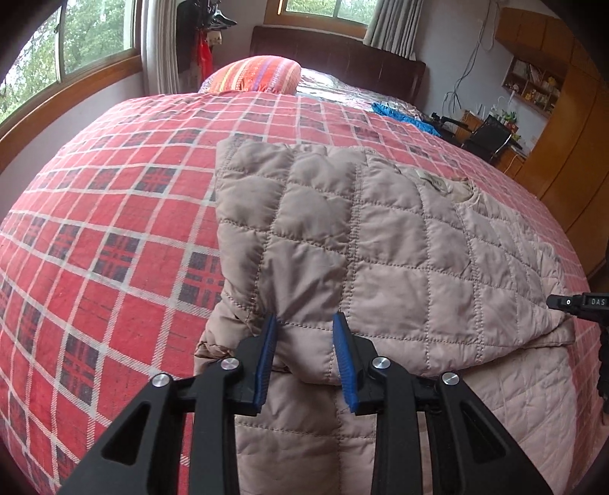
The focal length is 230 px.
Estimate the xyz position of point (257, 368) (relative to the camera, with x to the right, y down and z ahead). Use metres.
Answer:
(-0.017, 0.038, 0.075)

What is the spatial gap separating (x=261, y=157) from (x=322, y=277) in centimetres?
10.0

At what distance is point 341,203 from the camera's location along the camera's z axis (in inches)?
6.15

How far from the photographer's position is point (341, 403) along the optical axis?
113mm

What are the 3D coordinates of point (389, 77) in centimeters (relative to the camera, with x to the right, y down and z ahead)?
(86.1, -183.3, 170.7)

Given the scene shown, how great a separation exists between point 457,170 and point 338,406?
1.434 feet

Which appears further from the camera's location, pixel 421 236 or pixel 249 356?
pixel 421 236

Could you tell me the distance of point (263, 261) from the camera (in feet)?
0.417

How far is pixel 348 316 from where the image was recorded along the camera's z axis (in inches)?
4.83

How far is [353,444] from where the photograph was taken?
99 mm

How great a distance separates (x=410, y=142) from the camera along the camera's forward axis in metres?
0.371

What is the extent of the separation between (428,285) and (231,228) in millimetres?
125

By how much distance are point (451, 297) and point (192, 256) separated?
18.9cm

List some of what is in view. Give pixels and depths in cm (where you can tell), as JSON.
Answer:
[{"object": "dark headboard", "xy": [342, 53]}, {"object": "striped orange pillow", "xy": [255, 74], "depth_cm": 90.3}, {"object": "red plaid blanket", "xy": [113, 213], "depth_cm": 17.6}]

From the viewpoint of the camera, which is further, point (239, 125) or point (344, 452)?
point (239, 125)

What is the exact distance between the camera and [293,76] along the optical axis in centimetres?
102.3

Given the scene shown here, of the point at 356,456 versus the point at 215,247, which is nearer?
the point at 356,456

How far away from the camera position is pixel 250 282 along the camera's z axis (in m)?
0.121
